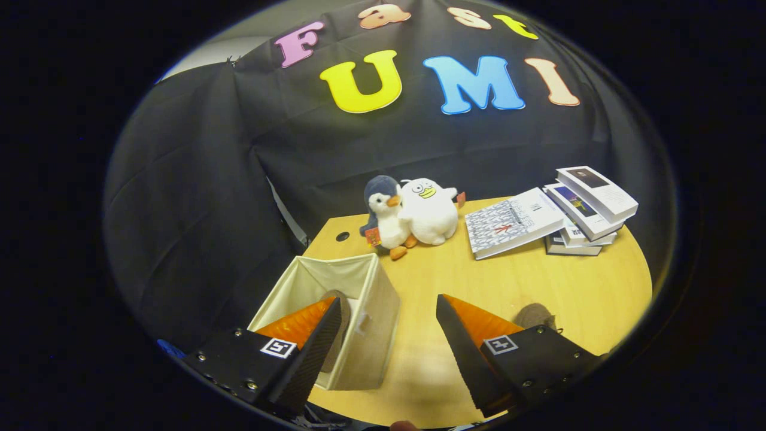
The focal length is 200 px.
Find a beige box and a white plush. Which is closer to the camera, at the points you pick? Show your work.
Beige box: pixel (355, 276), depth ≈ 35.4 cm
White plush: pixel (429, 211), depth ≈ 48.4 cm
Depths: 35.4 < 48.4
Closer to the camera: beige box
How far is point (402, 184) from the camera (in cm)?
54.8
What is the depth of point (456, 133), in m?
0.65
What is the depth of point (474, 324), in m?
0.10
